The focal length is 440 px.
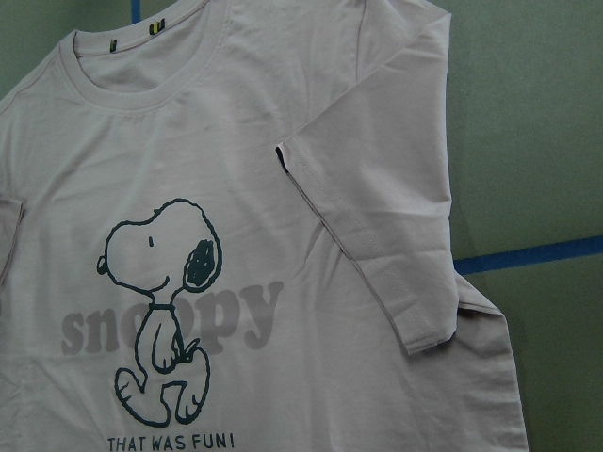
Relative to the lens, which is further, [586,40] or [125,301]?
[125,301]

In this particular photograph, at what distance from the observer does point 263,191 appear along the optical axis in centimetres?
32.9

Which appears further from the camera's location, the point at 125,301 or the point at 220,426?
the point at 125,301

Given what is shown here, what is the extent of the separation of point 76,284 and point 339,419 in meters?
0.25

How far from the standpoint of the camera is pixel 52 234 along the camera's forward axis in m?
0.40

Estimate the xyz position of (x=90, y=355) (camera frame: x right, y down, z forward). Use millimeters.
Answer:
(-175, 108, 360)

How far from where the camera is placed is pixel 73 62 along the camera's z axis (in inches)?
16.80

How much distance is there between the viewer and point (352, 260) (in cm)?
29.5

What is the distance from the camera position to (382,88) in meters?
0.31

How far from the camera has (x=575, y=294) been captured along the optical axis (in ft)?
0.81

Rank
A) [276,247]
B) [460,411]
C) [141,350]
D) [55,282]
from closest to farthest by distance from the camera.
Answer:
[460,411], [276,247], [141,350], [55,282]

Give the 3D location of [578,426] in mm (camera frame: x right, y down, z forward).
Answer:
(151, 111, 237)

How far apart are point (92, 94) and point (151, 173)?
11.3cm

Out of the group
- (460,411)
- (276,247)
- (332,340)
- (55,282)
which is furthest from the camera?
(55,282)

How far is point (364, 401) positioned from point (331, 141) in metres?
0.18

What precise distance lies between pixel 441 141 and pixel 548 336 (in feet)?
0.44

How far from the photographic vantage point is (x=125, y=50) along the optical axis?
15.93 inches

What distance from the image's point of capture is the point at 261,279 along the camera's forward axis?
0.32m

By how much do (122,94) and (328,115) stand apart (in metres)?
0.20

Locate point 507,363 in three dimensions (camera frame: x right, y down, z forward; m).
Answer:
(0.119, 0.081, 0.253)

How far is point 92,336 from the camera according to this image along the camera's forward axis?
0.36m

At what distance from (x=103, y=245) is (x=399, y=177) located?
10.09 inches

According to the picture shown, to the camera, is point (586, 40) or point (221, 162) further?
point (221, 162)
